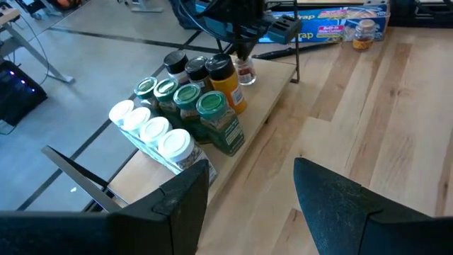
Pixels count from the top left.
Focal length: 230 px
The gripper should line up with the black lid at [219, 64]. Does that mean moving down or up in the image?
up
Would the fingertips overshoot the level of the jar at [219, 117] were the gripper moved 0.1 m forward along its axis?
No
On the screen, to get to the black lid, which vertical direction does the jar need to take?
up
